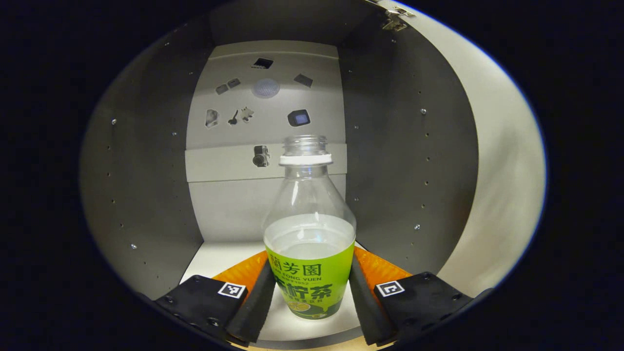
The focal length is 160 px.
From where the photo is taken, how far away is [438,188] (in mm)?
128

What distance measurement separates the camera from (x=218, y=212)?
0.28m

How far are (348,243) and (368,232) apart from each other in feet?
0.66

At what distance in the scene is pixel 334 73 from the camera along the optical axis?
1.023 feet

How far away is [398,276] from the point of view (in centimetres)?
7.3

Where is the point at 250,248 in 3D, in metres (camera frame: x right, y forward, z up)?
(-0.129, 0.276, -0.172)

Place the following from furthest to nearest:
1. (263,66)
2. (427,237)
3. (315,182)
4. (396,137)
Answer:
(263,66), (396,137), (427,237), (315,182)

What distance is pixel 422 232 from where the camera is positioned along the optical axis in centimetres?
14.5

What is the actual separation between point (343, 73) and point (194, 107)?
1.185 feet

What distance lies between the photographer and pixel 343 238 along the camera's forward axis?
0.293ft

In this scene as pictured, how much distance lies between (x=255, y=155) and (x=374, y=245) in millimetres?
293

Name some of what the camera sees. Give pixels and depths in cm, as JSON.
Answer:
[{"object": "bottle", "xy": [309, 243], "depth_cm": 8.3}]

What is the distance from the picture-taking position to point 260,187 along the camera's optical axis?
0.29 metres

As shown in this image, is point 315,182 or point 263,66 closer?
point 315,182

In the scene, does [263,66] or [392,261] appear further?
[263,66]

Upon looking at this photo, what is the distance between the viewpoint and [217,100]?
250mm

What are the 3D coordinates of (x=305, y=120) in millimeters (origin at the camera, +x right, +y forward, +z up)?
(-13, 304, 134)

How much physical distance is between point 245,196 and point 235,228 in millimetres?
90
